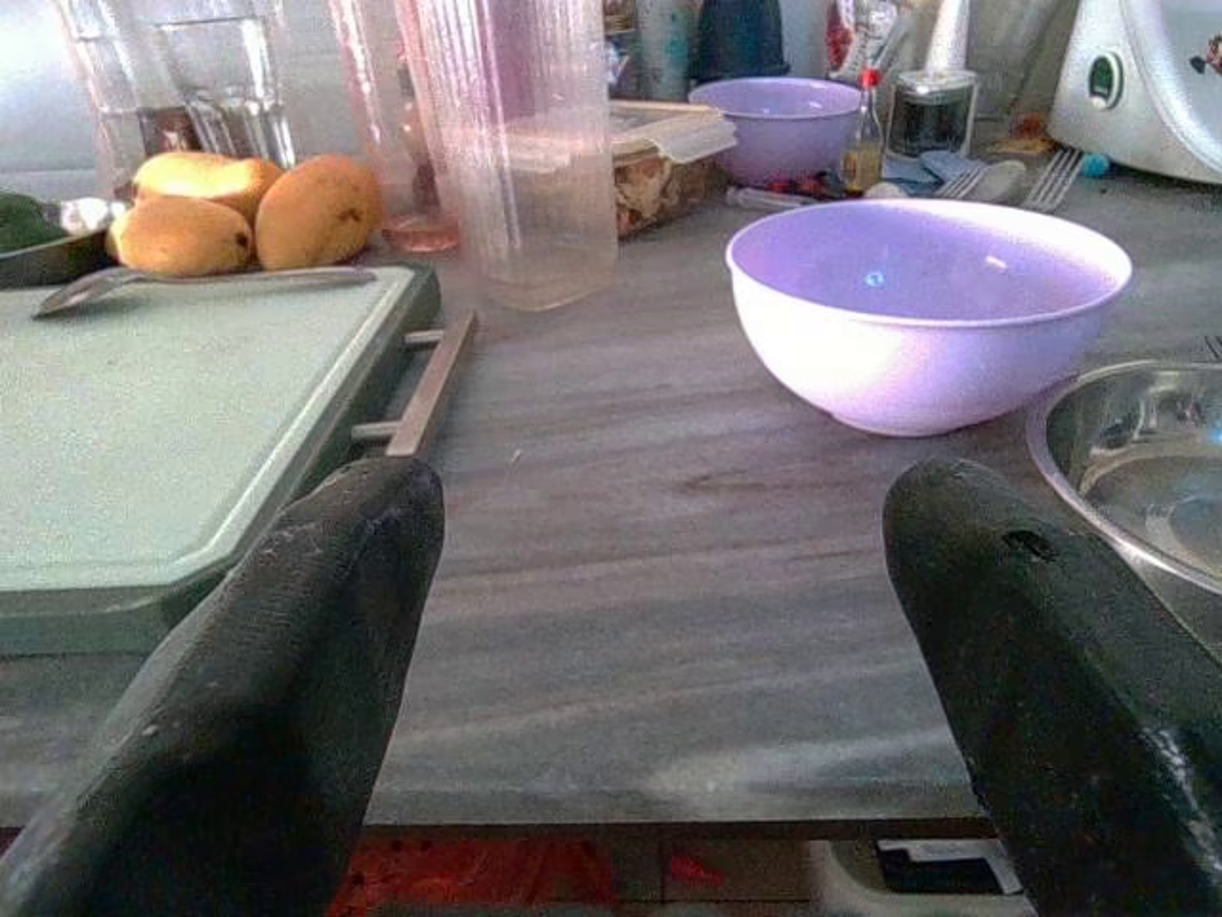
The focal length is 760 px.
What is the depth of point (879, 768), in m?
0.171
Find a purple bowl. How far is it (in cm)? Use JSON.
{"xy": [925, 304], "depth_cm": 32.0}
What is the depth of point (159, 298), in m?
0.413
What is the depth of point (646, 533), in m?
0.245
